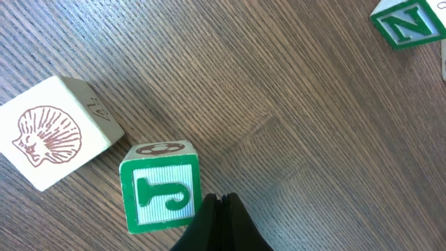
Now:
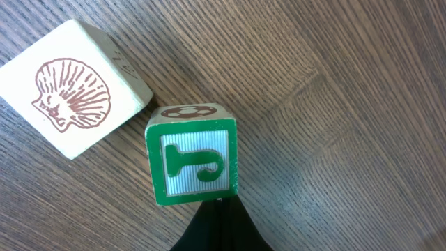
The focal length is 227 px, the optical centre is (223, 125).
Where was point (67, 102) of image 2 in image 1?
[44, 141]
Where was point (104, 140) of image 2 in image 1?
[76, 174]
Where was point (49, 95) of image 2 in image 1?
[28, 135]
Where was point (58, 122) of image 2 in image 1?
[34, 158]
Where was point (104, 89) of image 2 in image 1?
[77, 131]
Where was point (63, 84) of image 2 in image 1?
[42, 126]
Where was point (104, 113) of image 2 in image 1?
[75, 151]
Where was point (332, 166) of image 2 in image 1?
[290, 199]
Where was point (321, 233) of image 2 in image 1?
out of view
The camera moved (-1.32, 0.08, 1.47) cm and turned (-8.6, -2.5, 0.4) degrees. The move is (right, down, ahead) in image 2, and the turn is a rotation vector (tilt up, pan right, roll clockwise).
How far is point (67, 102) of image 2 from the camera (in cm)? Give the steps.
Same point in image 1: (44, 141)
Lens distortion: small
Corrected for the turn = (44, 141) rotated by (8.6, 2.5, -0.4) degrees = (59, 108)
Shift in x = 59 - 67 = -8 px, too small to triangulate
Depth ~ 6.5 cm
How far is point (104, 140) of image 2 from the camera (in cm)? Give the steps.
Same point in image 1: (76, 174)
Lens distortion: small
Corrected for the turn = (76, 174) rotated by (8.6, 2.5, -0.4) degrees = (93, 139)
Shift in x = 93 - 104 = -11 px
Pixels from centre = 93 - 223 = -130 px
Depth = (focal length * move right - pixels from centre * move ahead) / shift = (227 * (-1.32) - (-130) * 1.47) / (-11) = (-299.64 - (-191.1)) / (-11) = -108.54 / (-11) = 9.9 cm
